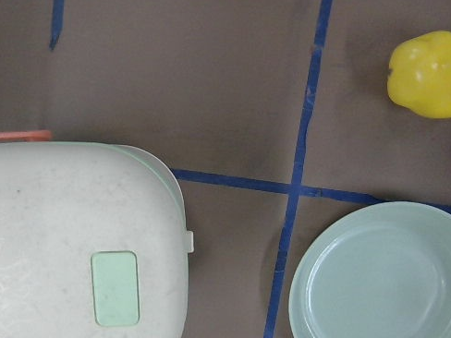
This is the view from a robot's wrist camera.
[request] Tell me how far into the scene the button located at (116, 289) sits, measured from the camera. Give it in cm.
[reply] Depth: 24.5cm.
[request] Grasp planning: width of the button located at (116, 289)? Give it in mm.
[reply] Somewhere near 26mm.
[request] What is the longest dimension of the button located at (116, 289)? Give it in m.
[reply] About 0.045m.
